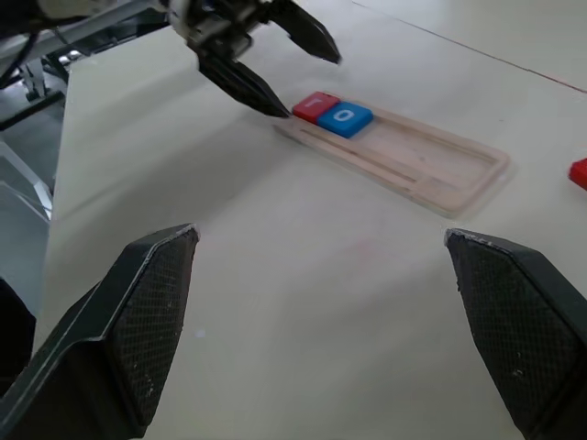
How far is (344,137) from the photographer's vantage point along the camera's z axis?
0.269 meters

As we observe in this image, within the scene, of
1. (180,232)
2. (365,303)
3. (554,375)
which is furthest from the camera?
(365,303)

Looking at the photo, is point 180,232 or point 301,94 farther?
point 301,94

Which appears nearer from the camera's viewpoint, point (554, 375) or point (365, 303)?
point (554, 375)

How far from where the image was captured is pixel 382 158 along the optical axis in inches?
9.60

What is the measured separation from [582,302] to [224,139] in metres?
0.276

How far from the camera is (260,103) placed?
0.267 m

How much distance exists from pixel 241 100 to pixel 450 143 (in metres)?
0.153

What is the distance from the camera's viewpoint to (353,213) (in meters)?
0.214

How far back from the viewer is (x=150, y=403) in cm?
6.9

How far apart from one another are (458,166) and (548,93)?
0.092m

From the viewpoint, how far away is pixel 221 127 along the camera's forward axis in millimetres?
317

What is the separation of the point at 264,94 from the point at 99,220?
15.5cm

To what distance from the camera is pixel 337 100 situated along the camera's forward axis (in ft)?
0.955

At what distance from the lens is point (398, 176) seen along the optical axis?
0.228m

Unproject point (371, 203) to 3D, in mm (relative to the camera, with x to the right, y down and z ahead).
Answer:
(50, -9, 217)

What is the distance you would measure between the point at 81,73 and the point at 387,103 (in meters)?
0.483

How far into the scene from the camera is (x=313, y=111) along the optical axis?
0.290 meters

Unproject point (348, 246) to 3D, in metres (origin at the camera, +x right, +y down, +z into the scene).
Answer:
(0.032, 0.014, 0.196)

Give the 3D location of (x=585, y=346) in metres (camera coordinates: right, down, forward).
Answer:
(0.046, 0.020, 0.055)

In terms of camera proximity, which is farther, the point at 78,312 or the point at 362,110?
the point at 362,110

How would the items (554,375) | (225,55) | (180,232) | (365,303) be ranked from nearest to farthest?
(554,375) → (180,232) → (365,303) → (225,55)

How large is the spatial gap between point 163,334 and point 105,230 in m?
0.214
